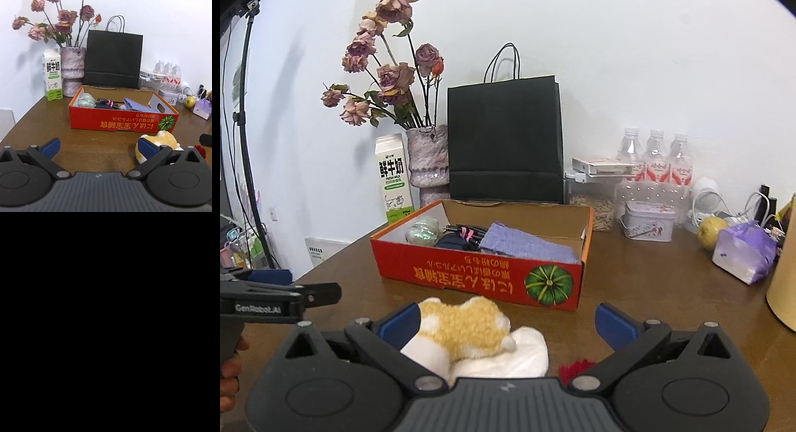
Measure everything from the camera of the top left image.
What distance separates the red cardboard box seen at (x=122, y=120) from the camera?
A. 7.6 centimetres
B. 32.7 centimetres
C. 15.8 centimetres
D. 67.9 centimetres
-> B
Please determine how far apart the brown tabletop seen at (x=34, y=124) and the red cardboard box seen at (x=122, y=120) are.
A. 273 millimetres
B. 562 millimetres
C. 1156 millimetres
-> A
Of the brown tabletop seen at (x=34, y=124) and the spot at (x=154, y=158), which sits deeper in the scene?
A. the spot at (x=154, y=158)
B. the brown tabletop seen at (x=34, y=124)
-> B
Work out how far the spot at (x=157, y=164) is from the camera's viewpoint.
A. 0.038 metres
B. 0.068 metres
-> B
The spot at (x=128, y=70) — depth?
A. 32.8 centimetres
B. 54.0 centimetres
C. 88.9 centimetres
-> B
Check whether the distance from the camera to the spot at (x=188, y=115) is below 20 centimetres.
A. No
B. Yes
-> A
